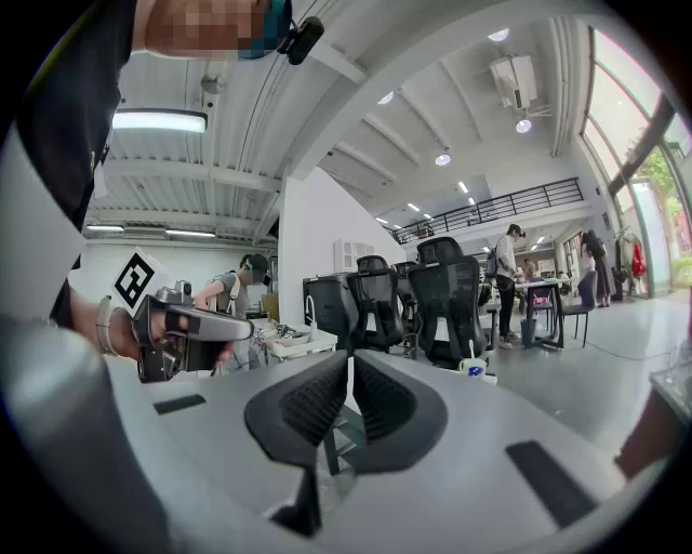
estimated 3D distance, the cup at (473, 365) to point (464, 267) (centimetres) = 57.4
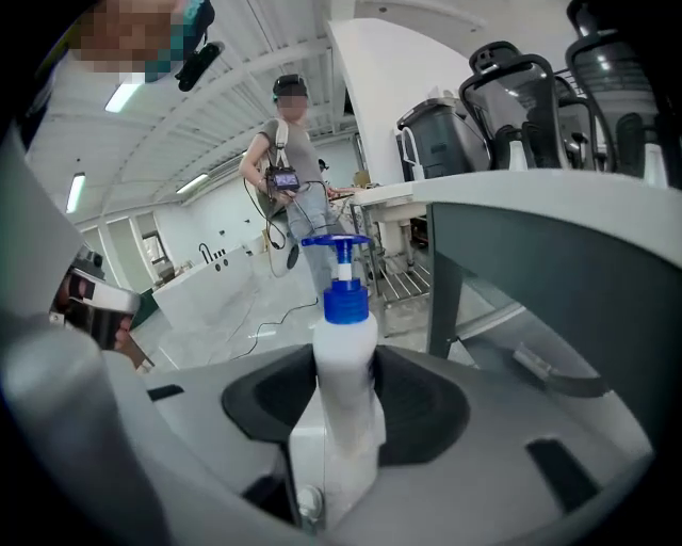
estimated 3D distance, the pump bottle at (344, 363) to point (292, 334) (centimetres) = 118.3
